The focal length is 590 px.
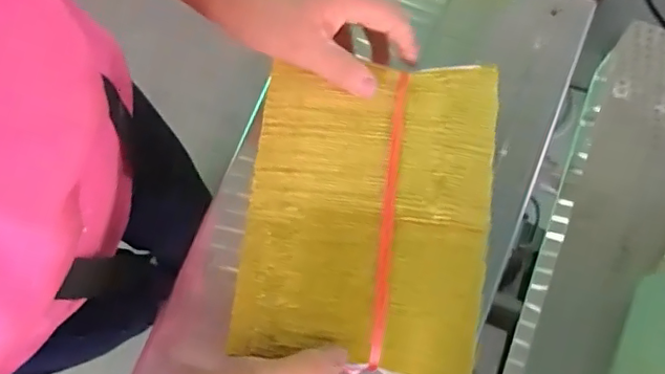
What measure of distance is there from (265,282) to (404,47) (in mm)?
194

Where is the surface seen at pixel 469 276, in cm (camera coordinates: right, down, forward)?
(8.8, 5.8, 39.1)

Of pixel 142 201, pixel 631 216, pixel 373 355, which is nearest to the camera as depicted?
pixel 373 355

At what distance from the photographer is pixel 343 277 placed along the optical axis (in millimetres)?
387

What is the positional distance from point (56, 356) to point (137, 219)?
0.514 feet

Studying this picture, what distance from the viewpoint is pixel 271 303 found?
38.5 cm

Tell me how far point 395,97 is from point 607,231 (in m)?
0.820

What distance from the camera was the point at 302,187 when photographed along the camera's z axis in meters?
0.400

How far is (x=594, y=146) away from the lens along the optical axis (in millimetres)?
1078

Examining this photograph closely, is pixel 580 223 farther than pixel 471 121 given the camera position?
Yes

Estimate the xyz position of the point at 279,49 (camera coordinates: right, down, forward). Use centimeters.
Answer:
(-3.7, -9.4, 40.3)

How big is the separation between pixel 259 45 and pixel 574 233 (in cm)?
89.5

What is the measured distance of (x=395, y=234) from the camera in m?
0.400

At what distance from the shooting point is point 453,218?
15.76 inches

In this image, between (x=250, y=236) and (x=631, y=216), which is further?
(x=631, y=216)

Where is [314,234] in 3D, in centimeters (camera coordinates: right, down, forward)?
(-1.3, 3.2, 39.4)

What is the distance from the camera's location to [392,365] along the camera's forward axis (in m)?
0.389

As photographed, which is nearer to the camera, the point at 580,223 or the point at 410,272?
the point at 410,272

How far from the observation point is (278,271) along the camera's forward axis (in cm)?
38.9

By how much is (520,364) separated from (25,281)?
0.639m

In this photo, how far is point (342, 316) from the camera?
1.257 ft

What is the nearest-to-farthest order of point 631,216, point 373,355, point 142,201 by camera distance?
point 373,355 → point 142,201 → point 631,216

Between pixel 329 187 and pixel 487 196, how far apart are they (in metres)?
0.106
